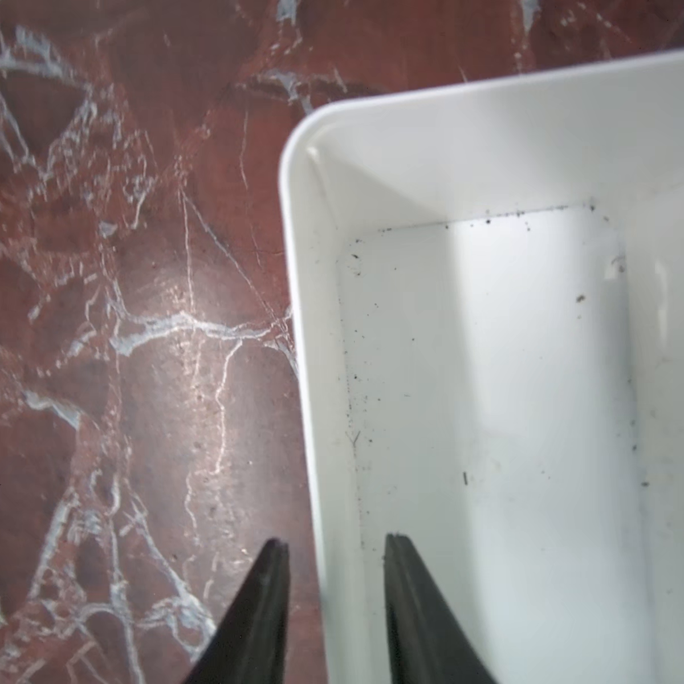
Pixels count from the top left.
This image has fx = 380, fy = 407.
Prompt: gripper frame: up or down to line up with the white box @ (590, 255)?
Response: up

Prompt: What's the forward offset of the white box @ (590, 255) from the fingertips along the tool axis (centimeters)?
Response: 10 centimeters

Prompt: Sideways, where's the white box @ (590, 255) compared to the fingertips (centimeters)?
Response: 11 centimeters to the right

